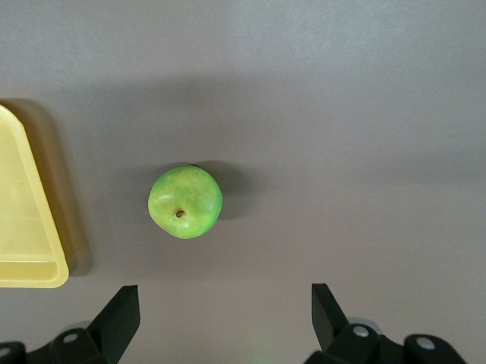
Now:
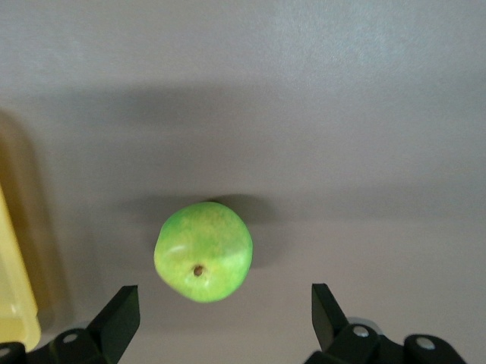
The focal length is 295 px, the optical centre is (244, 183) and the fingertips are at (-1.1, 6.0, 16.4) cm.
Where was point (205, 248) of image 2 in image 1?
[182, 196]
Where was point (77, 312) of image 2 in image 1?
[95, 257]
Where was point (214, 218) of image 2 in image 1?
[189, 175]
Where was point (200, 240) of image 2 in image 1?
[179, 189]
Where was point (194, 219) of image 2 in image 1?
[175, 176]
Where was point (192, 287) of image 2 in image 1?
[175, 226]
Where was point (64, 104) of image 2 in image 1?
[78, 94]
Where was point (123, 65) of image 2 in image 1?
[121, 64]
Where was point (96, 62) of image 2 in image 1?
[101, 62]
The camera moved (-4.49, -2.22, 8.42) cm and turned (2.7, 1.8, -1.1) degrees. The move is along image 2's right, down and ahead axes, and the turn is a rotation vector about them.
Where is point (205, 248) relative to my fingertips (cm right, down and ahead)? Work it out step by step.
Match in image 1: (182, 196)
Lens distortion: small
Without the rotation = (182, 196) rotated by (-2.7, -1.8, 1.1) degrees = (172, 209)
Disparity in y = 209 - 248 = -39 px
Pixels from centre = 209 - 183 = 26 px
Depth = (focal length * move down - pixels from centre * move ahead) / disparity = (295 * (-2.22) - 26 * 8.42) / (-39) = (-654.9 - 218.92) / (-39) = -873.82 / (-39) = 22.4 cm
Right of the camera = (x - centre x) * depth / focal length = (205 - 244) * 22.4 / 295 = -3.0 cm
Down from the camera = (y - centre y) * depth / focal length = (248 - 183) * 22.4 / 295 = 4.9 cm
From the fingertips = (right, down, depth) - fingertips = (-3.0, 4.9, 22.4) - (-1.1, 6.0, 16.4) = (-1.9, -1.1, 6.0) cm
Between the fingers? no
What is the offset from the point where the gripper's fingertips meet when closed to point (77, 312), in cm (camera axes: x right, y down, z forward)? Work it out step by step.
Match in image 1: (95, 257)
Lens distortion: small
Without the rotation = (95, 257) rotated by (-2.7, -1.8, 1.1) degrees = (80, 270)
Disparity in y = 270 - 312 = -42 px
Pixels from centre = 270 - 183 = 87 px
Depth = (focal length * move down - pixels from centre * move ahead) / disparity = (295 * (-2.22) - 87 * 8.42) / (-42) = (-654.9 - 732.54) / (-42) = -1387.44 / (-42) = 33.0 cm
Right of the camera ≈ -18.9 cm
Down from the camera ≈ 14.7 cm
From the fingertips = (right, down, depth) - fingertips = (-18.9, 14.7, 33.0) - (-1.1, 6.0, 16.4) = (-17.8, 8.7, 16.6) cm
Between the fingers? no
